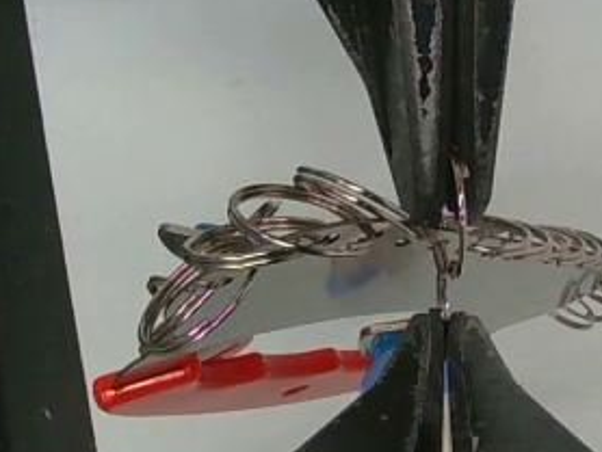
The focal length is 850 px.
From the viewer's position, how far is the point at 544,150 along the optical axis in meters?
0.457

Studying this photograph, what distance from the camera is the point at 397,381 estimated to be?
0.107 metres

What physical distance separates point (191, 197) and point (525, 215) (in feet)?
0.562

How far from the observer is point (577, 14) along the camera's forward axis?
0.497 metres

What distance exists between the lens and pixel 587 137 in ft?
1.520

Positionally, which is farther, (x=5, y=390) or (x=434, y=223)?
(x=5, y=390)

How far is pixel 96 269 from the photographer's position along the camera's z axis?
1.354ft

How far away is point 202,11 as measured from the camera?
18.57 inches

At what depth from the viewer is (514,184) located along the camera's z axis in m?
0.447

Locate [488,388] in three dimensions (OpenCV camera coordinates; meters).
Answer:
(0.023, 0.020, 0.102)

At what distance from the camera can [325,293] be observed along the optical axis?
0.546 ft

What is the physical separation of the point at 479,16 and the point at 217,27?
1.137ft

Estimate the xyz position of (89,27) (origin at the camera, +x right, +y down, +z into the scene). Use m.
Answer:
(-0.106, -0.103, 0.462)

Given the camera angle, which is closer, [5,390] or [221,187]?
[5,390]

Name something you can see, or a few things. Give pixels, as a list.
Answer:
- chain [577,245]

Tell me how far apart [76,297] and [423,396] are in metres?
0.326

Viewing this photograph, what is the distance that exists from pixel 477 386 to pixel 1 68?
15.70 inches
